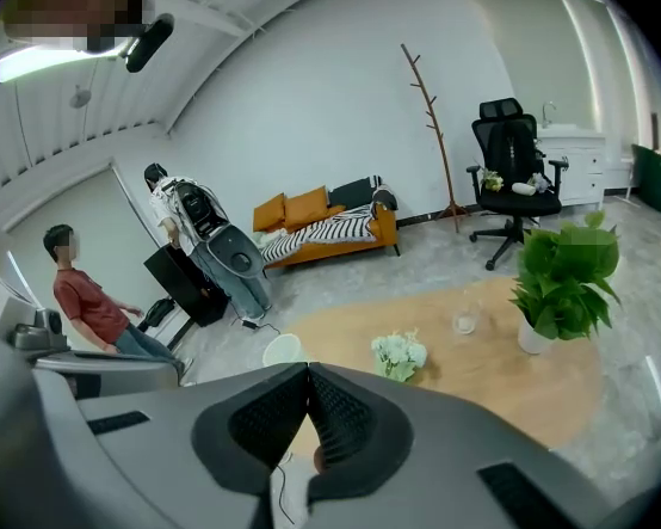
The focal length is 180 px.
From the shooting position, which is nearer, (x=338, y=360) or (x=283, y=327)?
(x=338, y=360)

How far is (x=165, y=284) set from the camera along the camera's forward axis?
1540 mm

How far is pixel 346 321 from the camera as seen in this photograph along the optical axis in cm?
61.5

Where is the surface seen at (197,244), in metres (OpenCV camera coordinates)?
(-1.014, -0.168, 1.171)

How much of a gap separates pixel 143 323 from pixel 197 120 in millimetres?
2865

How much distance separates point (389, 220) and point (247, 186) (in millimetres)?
1921

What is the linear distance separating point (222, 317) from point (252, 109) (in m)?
2.52

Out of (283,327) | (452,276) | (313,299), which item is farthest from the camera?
(313,299)

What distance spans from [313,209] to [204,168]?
1.89 m

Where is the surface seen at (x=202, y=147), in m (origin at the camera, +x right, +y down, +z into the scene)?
(-1.796, -1.734, 1.986)

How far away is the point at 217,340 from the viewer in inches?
61.19

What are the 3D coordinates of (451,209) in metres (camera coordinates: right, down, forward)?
(1.298, -0.589, 1.745)

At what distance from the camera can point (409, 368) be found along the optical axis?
1.161 ft

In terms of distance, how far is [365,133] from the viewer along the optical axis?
1.59 m

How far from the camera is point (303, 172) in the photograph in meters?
1.98

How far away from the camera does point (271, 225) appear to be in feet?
7.09

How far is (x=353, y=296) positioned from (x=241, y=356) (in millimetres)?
1044

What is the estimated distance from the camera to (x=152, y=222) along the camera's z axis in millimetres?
1762

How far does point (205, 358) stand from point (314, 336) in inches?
59.86

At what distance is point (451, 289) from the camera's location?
55.1cm

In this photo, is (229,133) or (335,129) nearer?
(335,129)

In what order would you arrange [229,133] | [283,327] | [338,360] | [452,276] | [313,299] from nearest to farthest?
[338,360]
[452,276]
[283,327]
[313,299]
[229,133]

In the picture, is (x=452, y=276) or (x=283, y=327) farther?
(x=283, y=327)
